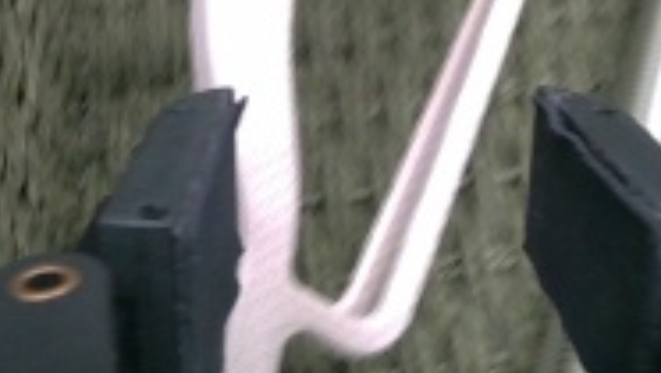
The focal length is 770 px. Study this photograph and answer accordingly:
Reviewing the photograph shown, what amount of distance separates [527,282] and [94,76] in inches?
5.18

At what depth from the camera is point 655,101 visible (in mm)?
216

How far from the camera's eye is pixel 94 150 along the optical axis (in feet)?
0.689

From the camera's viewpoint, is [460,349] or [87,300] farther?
[460,349]

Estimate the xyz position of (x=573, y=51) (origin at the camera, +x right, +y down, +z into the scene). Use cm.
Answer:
(7.1, -4.0, 22.5)

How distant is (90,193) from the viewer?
8.10 inches

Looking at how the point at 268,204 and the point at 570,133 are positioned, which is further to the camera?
the point at 268,204

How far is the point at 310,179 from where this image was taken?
8.27 inches

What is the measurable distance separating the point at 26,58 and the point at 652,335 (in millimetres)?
143

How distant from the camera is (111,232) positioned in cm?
7.4

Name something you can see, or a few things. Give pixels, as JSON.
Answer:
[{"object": "cream hanger", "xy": [264, 1]}]

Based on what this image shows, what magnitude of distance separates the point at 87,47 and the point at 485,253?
126 millimetres

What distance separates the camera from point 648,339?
76 mm

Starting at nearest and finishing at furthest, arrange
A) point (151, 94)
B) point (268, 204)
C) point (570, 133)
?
point (570, 133), point (268, 204), point (151, 94)

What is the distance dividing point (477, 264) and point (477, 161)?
28 millimetres

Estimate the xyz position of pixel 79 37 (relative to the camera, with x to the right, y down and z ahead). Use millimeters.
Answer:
(-74, -44, 221)

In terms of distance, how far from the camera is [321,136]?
0.213 meters

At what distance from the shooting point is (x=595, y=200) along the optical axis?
3.37 inches
